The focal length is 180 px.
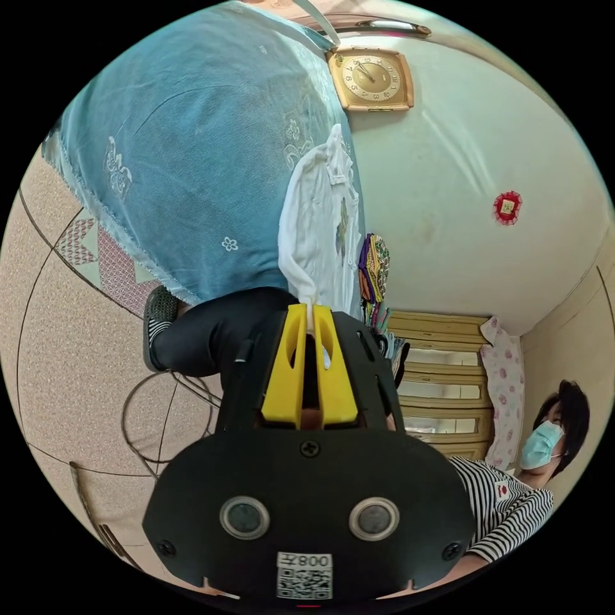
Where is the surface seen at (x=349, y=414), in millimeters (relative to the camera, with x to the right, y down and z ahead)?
(15, 39, 61)

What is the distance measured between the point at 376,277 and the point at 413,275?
0.712 m

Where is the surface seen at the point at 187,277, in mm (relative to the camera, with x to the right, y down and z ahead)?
(-219, -61, 275)

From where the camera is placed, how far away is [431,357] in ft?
5.106

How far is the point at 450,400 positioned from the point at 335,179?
1.985 meters

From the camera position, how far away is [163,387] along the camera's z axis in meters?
0.464

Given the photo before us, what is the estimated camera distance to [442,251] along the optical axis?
1.066 m

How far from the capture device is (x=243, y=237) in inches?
7.12

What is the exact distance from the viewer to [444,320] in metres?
1.642

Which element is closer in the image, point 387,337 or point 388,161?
point 388,161

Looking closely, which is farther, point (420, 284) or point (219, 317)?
point (420, 284)

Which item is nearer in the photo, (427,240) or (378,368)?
(378,368)

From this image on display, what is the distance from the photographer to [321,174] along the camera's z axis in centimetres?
30.7

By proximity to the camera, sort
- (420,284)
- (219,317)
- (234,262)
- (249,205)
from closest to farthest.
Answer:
(249,205)
(234,262)
(219,317)
(420,284)

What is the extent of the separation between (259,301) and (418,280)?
1587 millimetres

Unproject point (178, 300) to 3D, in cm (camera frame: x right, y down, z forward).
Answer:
(-41.0, -3.7, 47.2)

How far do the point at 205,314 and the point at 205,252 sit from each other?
10.6cm

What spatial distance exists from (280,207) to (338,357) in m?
0.185

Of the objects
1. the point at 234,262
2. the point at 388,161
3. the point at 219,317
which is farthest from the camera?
the point at 388,161

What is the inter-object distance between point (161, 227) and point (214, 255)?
0.083 meters

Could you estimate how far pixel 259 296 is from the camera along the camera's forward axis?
0.256 meters

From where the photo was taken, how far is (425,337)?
1.629 metres

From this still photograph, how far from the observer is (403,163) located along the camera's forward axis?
2.183 feet
